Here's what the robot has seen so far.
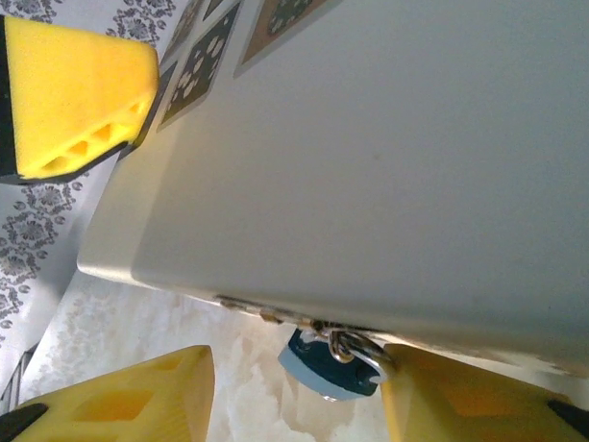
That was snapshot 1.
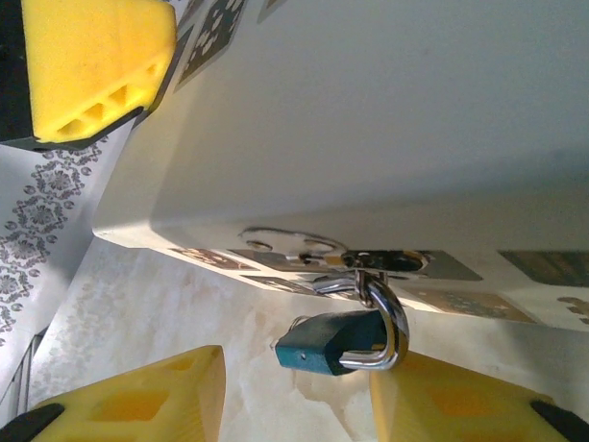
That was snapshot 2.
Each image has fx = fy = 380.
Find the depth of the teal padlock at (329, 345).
roughly 0.079 m
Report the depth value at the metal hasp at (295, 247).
roughly 0.069 m
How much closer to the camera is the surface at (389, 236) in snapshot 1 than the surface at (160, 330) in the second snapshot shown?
0.226 m
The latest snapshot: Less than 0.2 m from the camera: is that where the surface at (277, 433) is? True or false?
true
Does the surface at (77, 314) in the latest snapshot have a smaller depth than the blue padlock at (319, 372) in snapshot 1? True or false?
false
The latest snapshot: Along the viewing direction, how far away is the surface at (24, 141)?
roughly 0.135 m
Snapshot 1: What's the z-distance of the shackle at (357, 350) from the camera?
roughly 0.074 m
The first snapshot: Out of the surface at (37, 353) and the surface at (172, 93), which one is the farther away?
the surface at (37, 353)
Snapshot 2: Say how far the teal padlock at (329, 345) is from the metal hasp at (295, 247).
roughly 0.024 m
